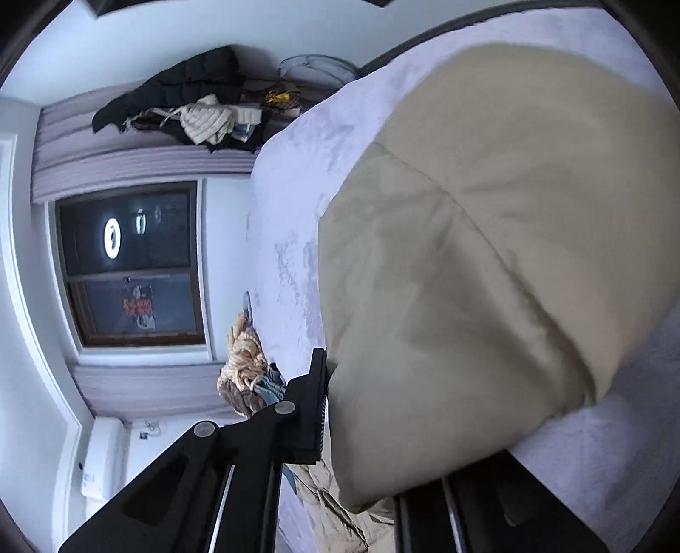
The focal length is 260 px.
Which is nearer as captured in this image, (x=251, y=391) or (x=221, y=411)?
(x=251, y=391)

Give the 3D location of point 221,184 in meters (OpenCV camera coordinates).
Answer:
(-0.748, -0.726, 1.562)

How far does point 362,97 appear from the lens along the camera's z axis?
0.172 m

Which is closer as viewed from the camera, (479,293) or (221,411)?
(479,293)

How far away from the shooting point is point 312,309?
1.305ft

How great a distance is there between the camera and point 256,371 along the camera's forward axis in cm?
105.6

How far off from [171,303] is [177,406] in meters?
1.024

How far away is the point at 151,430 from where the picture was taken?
1.781m

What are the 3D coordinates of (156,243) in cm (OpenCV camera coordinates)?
(-134.1, -36.6, 165.7)

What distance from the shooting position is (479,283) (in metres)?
0.084

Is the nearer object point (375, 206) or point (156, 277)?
point (375, 206)

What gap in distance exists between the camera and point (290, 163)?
0.409 metres

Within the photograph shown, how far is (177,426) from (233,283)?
158.4 cm

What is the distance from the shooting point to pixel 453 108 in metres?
0.091

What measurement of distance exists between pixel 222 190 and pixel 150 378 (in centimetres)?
170.0

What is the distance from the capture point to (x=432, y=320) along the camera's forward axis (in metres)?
0.089

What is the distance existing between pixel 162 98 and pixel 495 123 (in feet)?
5.416
